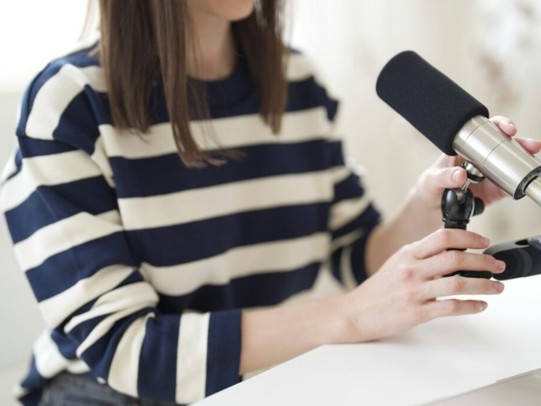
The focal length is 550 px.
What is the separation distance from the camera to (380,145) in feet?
5.14

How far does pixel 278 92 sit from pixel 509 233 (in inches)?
43.0

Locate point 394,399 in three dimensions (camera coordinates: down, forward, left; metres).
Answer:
(0.16, 0.43, -0.10)

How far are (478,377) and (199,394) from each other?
0.31 metres

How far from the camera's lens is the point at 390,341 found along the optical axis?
0.55 meters

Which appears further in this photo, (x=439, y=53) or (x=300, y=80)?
(x=439, y=53)

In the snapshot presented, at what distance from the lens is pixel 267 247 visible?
85 centimetres

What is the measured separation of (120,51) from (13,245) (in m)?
0.28

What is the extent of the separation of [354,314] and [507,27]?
1237mm

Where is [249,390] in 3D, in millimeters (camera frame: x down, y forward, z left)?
(160, 469, 18)

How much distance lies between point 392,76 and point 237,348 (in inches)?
13.2

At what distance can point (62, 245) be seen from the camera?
0.64 meters

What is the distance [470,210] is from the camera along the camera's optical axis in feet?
1.76

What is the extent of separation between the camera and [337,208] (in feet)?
3.08

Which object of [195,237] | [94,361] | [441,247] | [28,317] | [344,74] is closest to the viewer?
[441,247]

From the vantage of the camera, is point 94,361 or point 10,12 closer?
point 94,361

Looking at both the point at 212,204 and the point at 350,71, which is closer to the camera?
the point at 212,204

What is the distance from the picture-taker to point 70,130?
2.16ft

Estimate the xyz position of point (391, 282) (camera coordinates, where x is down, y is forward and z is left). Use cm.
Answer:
(8, 55, -12)

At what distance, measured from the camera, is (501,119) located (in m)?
0.49

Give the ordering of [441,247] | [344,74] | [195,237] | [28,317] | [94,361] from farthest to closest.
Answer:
[344,74], [28,317], [195,237], [94,361], [441,247]

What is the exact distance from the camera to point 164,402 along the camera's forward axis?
711 mm

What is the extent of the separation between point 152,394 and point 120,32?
0.44m
